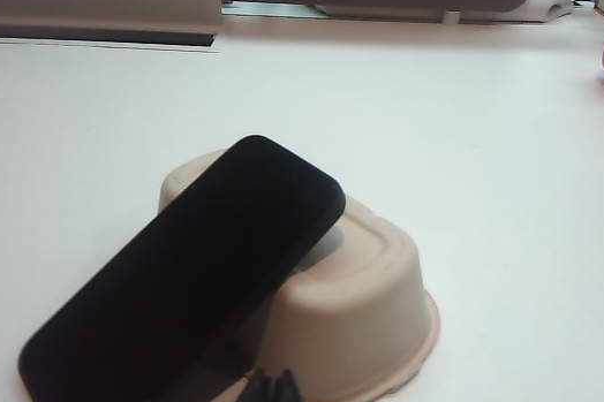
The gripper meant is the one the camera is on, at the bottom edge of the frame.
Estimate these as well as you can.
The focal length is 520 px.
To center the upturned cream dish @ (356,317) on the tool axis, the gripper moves 0.8 inches to the right and 3.5 inches down.
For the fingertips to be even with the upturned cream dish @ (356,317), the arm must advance 4.2 inches.
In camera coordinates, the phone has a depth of 9.3 inches.
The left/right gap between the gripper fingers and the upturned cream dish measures 0.8 inches to the right.
